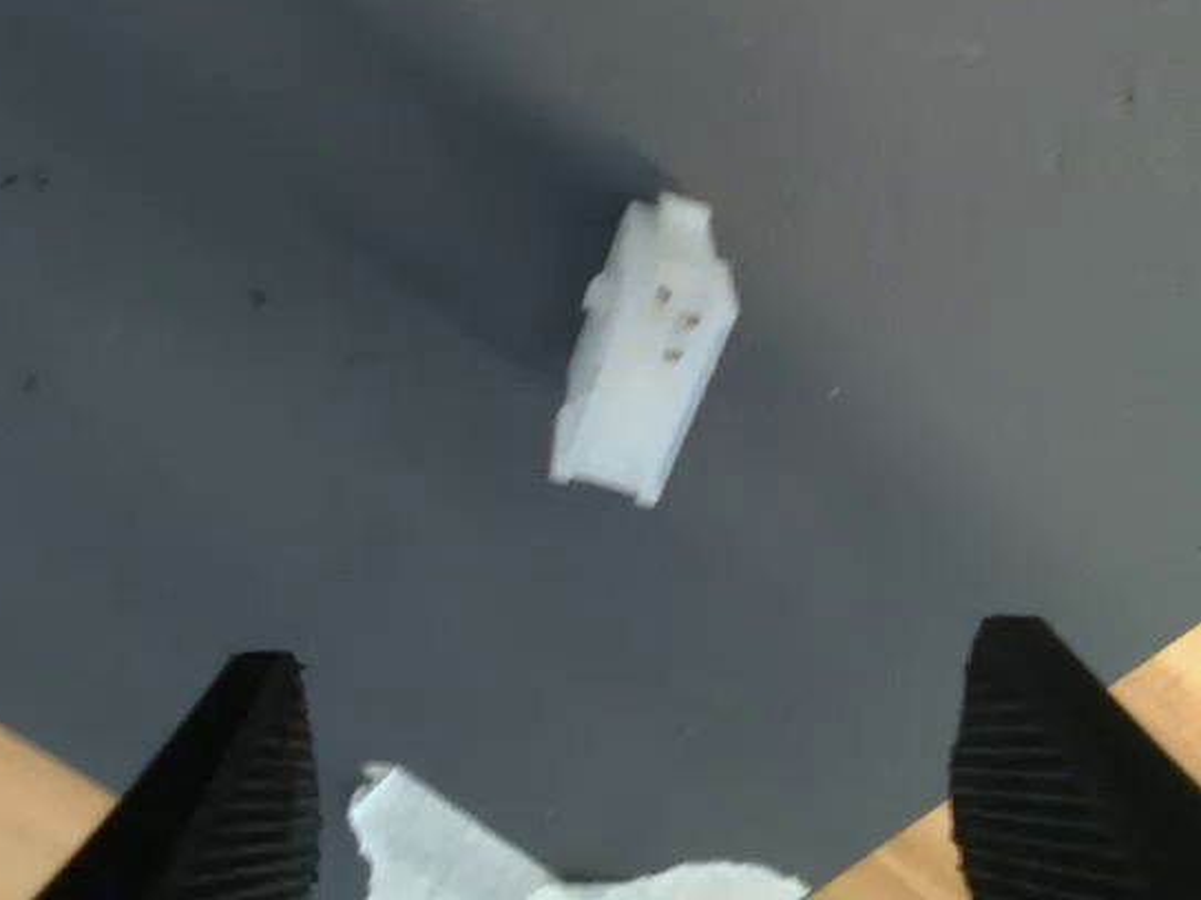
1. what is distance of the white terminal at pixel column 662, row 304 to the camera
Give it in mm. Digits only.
140
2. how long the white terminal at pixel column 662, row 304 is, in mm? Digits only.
34
